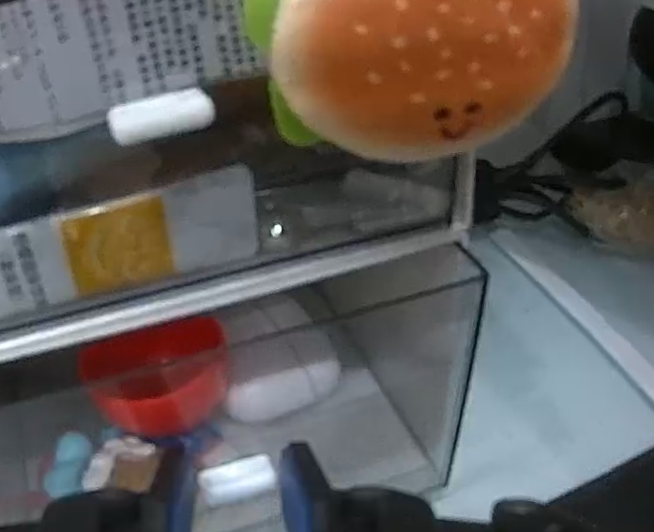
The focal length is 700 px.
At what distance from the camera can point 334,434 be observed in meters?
0.21

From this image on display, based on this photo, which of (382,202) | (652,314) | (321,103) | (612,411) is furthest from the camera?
(652,314)

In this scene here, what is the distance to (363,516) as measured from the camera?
0.09m

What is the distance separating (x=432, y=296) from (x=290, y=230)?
0.05 meters

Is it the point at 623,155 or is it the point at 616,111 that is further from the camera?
the point at 623,155

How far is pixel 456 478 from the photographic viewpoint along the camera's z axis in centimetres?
22.3

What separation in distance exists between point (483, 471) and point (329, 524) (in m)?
0.15

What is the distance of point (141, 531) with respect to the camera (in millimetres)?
89

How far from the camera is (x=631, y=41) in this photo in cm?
35.6

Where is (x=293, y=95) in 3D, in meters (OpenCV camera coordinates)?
(-0.005, -0.029, 0.115)

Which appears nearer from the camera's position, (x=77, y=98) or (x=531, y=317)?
(x=77, y=98)

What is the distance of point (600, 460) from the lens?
225 mm

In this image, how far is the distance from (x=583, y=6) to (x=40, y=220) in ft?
1.08

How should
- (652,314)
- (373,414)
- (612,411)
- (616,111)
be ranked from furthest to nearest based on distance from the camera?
(616,111) → (652,314) → (612,411) → (373,414)

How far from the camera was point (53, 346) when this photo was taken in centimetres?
14.8

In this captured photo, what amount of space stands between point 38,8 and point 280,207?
0.07 m

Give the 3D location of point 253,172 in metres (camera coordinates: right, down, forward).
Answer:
(-0.016, -0.020, 0.150)

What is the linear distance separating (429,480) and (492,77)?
146 millimetres

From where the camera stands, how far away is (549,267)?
0.31 meters

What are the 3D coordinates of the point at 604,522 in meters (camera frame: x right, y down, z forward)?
(0.092, 0.080, 0.200)

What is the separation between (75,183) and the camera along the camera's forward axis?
0.14m

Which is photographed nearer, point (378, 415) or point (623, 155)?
point (378, 415)
